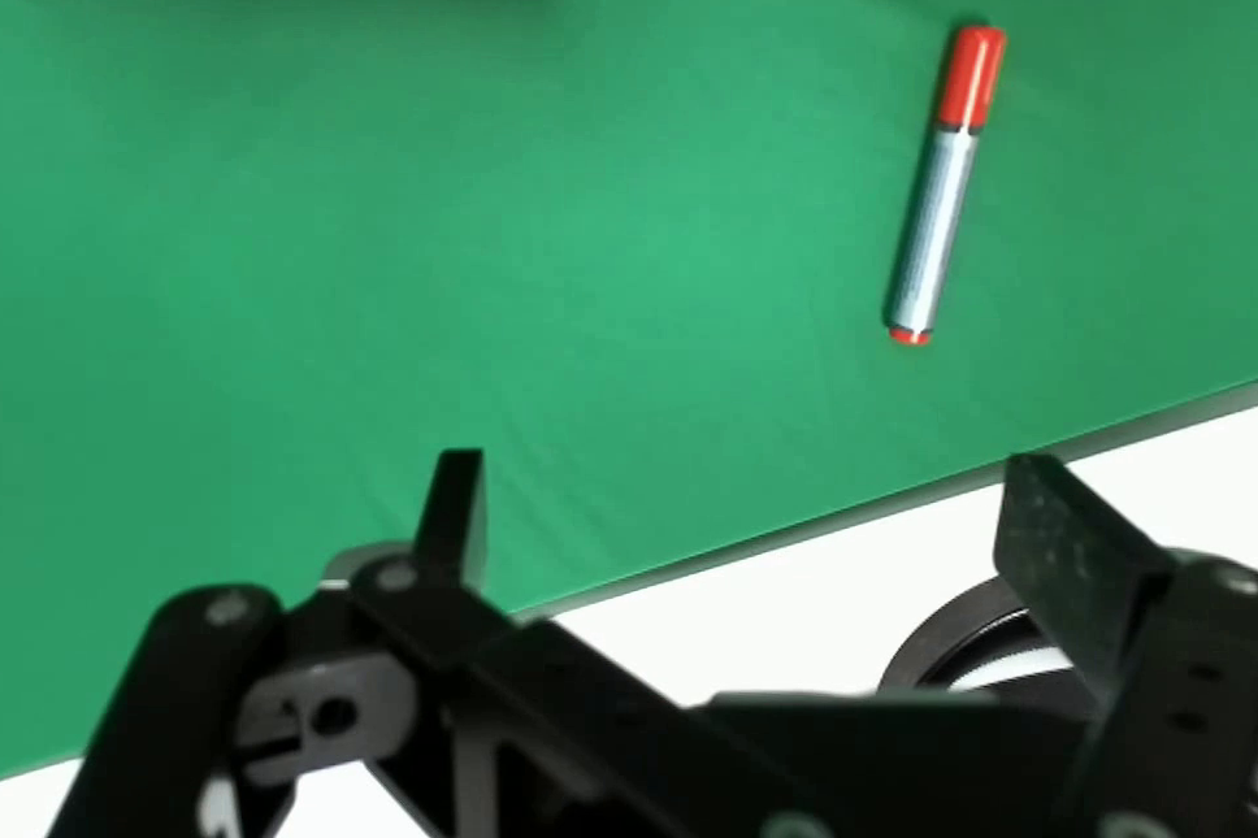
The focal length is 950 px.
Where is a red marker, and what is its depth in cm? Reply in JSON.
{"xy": [941, 202], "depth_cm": 38.8}
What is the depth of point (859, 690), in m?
0.520
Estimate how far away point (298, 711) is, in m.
0.112
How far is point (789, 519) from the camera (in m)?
0.470
